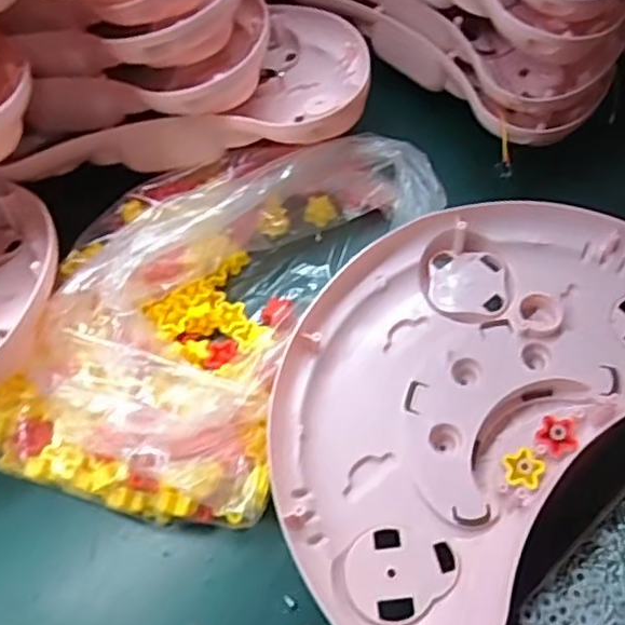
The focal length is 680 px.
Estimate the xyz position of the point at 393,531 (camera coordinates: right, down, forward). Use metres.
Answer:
(0.049, 0.131, 0.411)

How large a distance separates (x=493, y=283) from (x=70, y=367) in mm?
298

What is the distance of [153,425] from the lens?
426 mm

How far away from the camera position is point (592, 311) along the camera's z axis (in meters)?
0.488

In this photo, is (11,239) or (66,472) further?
(11,239)

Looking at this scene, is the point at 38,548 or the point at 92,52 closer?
the point at 38,548

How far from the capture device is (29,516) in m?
0.462

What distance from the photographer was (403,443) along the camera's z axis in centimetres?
44.0

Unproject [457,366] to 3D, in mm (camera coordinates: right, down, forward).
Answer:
(100, 37, 468)

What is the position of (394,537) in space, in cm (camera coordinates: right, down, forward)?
(4.9, 13.4, 40.9)

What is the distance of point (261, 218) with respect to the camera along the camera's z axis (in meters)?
0.560

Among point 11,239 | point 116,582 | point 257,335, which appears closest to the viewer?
point 116,582

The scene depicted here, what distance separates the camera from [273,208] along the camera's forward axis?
0.560 m

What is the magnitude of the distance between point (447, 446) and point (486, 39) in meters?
0.353

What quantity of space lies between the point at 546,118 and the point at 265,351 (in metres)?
0.307

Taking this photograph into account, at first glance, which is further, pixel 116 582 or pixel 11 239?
pixel 11 239

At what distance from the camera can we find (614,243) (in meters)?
0.489

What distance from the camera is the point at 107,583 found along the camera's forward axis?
1.461ft

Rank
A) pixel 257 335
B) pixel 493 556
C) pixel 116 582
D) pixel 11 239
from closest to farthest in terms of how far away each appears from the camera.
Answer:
1. pixel 493 556
2. pixel 116 582
3. pixel 257 335
4. pixel 11 239

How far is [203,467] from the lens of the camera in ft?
1.414

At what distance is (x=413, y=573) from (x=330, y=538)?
0.052 metres

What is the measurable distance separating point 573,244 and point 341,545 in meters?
0.278

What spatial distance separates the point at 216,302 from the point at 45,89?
0.725 feet
